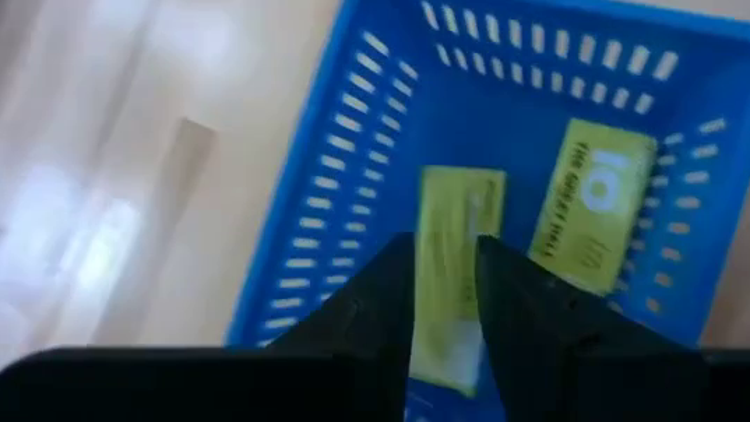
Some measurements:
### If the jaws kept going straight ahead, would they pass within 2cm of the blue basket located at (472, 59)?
no

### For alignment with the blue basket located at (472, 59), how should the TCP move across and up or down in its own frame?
right 18mm, up 37mm

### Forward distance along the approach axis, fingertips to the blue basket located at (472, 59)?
91mm

